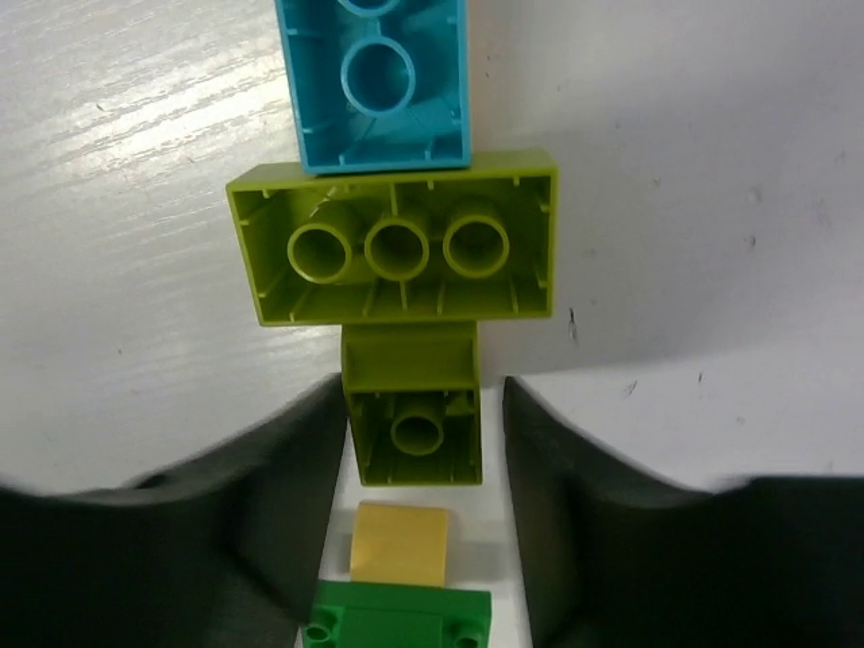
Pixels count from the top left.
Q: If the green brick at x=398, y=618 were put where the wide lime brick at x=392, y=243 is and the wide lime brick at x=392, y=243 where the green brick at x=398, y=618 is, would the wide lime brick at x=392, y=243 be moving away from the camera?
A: yes
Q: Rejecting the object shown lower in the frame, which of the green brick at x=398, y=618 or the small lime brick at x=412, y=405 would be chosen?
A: the small lime brick
